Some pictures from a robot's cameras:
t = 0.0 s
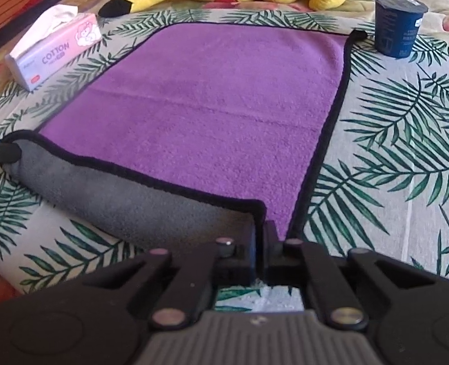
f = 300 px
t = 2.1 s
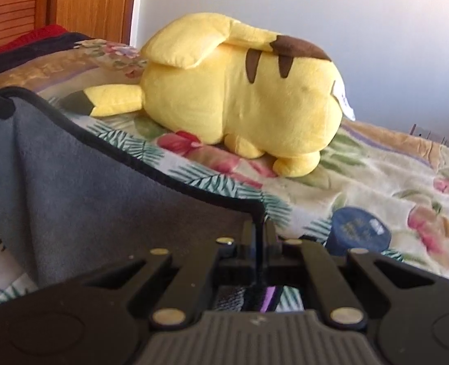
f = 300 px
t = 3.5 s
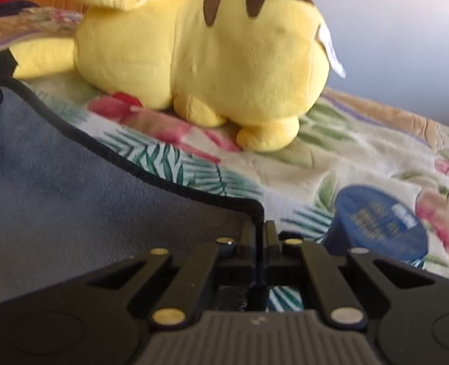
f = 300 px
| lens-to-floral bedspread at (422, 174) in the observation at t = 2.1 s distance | 54.5 centimetres |
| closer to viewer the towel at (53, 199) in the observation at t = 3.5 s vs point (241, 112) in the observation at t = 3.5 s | The towel at (53, 199) in the observation at t = 3.5 s |
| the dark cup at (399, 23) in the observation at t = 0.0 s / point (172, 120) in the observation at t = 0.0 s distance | 26.1 centimetres |
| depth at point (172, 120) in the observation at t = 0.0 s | 26.4 centimetres |
